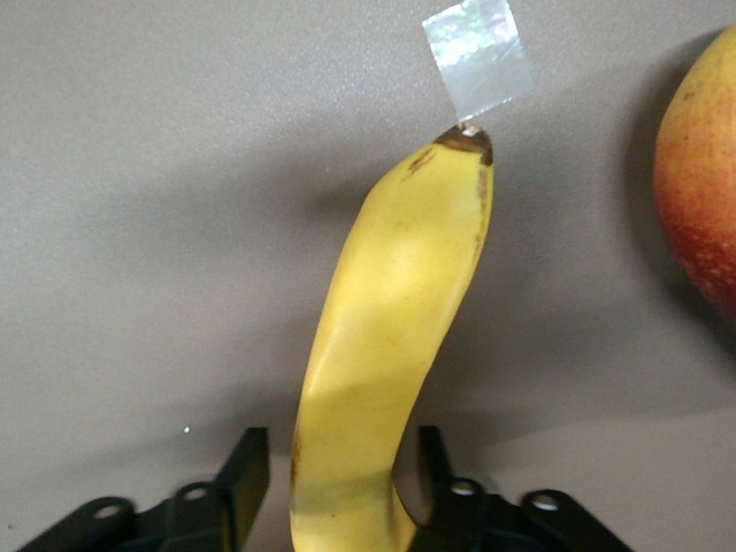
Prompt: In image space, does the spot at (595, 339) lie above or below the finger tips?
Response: above

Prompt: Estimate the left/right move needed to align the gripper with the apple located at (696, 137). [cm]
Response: right: 8.7

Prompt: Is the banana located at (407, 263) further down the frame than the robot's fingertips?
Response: no

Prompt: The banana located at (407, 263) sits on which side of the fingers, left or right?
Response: right

